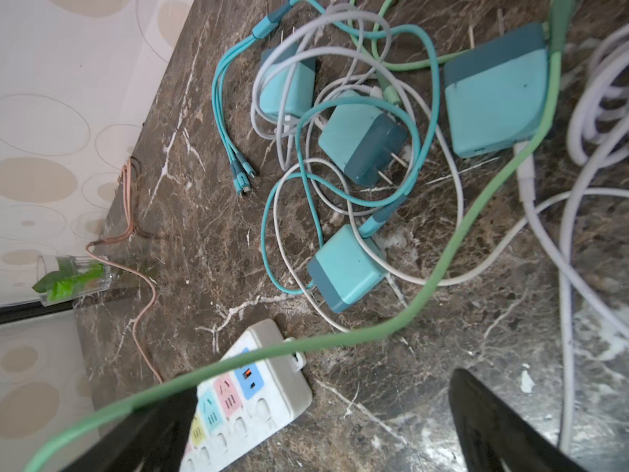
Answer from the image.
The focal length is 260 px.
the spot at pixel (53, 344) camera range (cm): 71
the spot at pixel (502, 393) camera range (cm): 15
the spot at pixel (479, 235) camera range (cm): 15
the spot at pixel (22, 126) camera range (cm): 39
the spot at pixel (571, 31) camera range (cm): 12
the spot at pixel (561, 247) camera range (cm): 12
